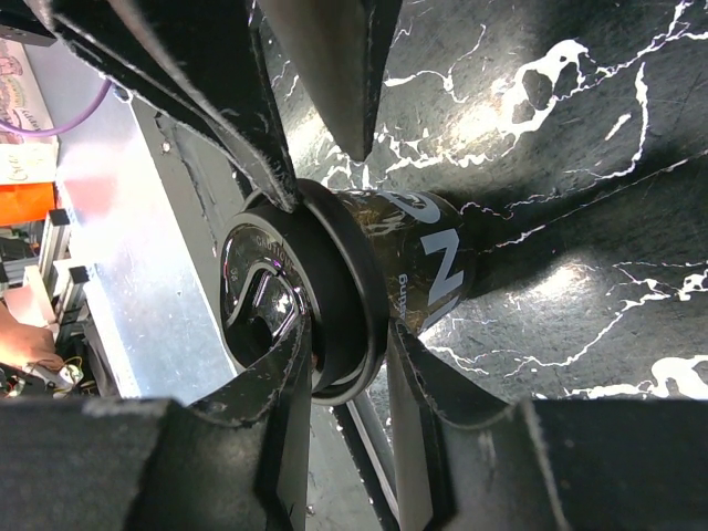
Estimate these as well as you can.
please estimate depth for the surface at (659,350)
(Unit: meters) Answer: 0.169 m.
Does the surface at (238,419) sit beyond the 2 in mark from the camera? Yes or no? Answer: Yes.
